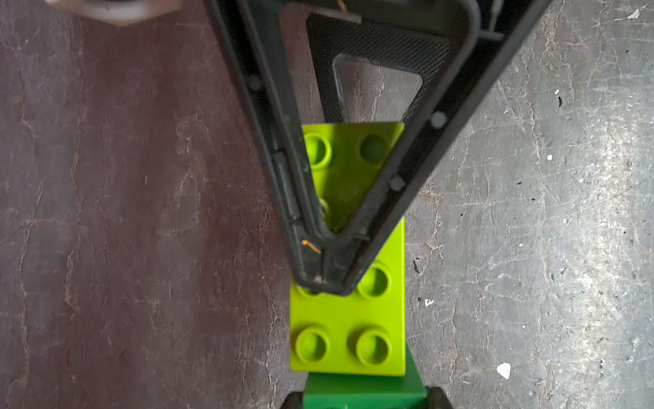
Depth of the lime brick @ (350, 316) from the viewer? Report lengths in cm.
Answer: 9.3 cm
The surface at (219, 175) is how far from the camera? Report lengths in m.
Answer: 0.252 m
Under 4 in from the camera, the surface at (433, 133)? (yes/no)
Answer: yes
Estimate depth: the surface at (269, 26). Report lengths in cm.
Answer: 6.7 cm
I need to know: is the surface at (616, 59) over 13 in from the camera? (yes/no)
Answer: no
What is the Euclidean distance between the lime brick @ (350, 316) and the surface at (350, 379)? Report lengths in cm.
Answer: 1.6 cm
